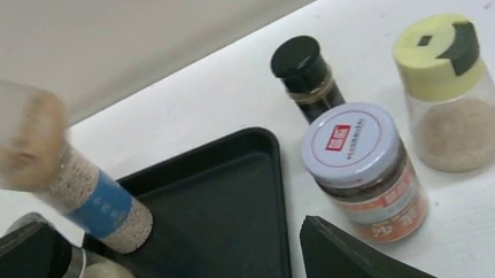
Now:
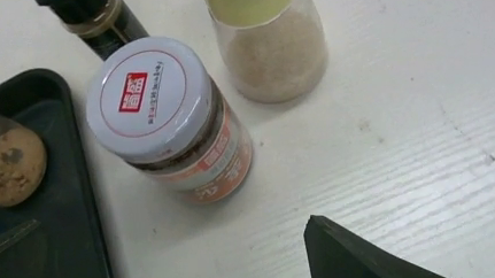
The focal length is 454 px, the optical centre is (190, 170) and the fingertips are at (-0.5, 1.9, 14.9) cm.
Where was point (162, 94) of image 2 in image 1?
[360, 141]
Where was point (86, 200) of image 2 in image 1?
[280, 228]
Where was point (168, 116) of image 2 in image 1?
[362, 155]
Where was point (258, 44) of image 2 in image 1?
[443, 123]
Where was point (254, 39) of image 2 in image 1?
[440, 119]
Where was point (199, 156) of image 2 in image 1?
[381, 192]
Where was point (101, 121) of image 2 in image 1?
[311, 154]
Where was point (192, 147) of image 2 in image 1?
[377, 183]
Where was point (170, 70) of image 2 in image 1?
[369, 125]
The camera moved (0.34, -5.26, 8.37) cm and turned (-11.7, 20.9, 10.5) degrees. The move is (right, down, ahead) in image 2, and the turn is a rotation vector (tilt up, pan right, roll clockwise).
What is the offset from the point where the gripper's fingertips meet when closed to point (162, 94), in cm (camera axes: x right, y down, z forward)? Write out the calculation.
Same point in image 1: (360, 141)
Lens distortion: small
With the camera's turn undone = (360, 141) rotated by (11.7, -20.9, -10.5) degrees = (174, 34)
Disparity in y = 34 - 94 = -60 px
Pixels from centre = 34 - 170 = -136 px
Depth = (focal length * move down - pixels from centre * move ahead) / disparity = (454 * (-5.26) - (-136) * 8.37) / (-60) = (-2388.04 - (-1138.32)) / (-60) = -1249.72 / (-60) = 20.8 cm
Right of the camera = (x - centre x) * depth / focal length = (162 - 190) * 20.8 / 454 = -1.3 cm
Down from the camera = (y - centre y) * depth / focal length = (94 - 170) * 20.8 / 454 = -3.5 cm
From the fingertips = (right, down, depth) - fingertips = (-1.3, -3.5, 20.8) - (-0.5, 1.9, 14.9) = (-0.8, -5.4, 5.9) cm
Between the fingers? no
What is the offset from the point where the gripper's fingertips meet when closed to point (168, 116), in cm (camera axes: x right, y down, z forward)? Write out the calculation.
Same point in image 1: (362, 155)
Lens distortion: small
With the camera's turn undone = (362, 155) rotated by (11.7, -20.9, -10.5) degrees = (178, 48)
Disparity in y = 48 - 116 = -68 px
Pixels from centre = 48 - 170 = -122 px
Depth = (focal length * move down - pixels from centre * move ahead) / disparity = (454 * (-5.26) - (-122) * 8.37) / (-68) = (-2388.04 - (-1021.14)) / (-68) = -1366.9 / (-68) = 20.1 cm
Right of the camera = (x - centre x) * depth / focal length = (168 - 190) * 20.1 / 454 = -1.0 cm
Down from the camera = (y - centre y) * depth / focal length = (116 - 170) * 20.1 / 454 = -2.4 cm
From the fingertips = (right, down, depth) - fingertips = (-1.0, -2.4, 20.1) - (-0.5, 1.9, 14.9) = (-0.5, -4.3, 5.2) cm
Between the fingers? no
